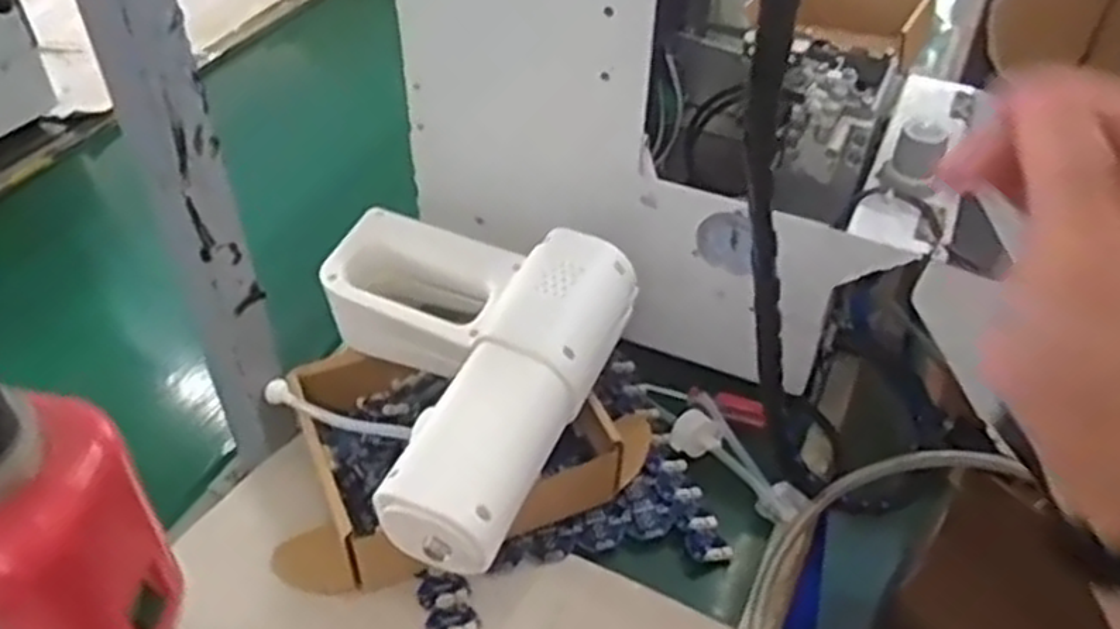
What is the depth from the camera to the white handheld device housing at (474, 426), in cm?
51.4
